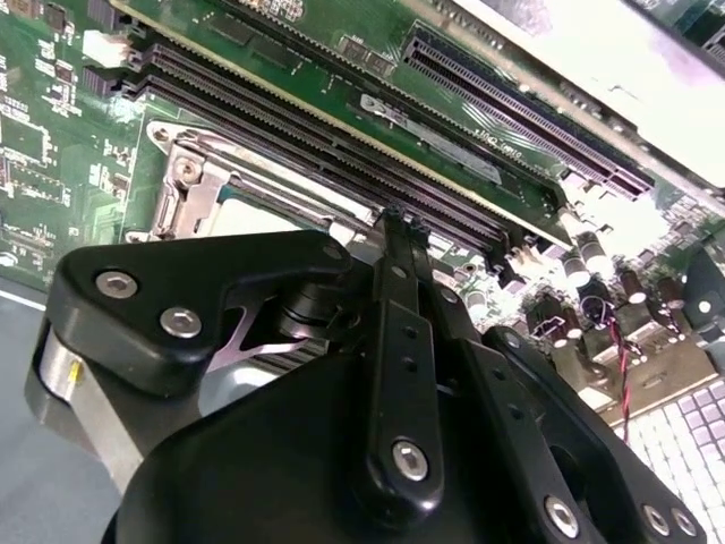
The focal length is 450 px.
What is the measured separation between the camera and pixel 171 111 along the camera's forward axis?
0.148m

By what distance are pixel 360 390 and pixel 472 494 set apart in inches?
0.94

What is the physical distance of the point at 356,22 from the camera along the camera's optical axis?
0.408 feet

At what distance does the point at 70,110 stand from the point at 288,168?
0.248 ft

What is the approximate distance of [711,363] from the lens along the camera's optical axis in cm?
16.4

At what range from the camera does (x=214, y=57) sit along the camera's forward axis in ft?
0.337

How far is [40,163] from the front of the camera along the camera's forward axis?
0.547 ft

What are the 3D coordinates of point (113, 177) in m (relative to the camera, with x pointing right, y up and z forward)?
(-0.093, 0.035, 0.168)

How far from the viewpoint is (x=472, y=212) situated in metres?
0.158

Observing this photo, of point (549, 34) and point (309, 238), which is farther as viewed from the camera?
point (309, 238)

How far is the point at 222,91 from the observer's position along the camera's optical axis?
138mm

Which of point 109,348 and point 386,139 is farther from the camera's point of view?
point 386,139

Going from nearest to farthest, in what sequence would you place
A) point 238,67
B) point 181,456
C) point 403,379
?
1. point 181,456
2. point 403,379
3. point 238,67

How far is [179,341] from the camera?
0.070 m

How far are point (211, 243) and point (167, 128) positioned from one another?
0.253ft

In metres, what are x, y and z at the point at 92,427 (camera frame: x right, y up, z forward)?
(-0.043, -0.025, 0.071)

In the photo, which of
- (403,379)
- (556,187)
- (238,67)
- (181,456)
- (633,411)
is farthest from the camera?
(633,411)

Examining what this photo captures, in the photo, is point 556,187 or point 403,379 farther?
point 556,187

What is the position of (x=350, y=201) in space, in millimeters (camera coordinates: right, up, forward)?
(-4, 25, 164)

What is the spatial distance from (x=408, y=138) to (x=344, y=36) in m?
0.035

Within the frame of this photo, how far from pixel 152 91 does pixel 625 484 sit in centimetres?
15.8

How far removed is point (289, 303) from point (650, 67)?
8.2cm

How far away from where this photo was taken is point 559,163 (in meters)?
0.148
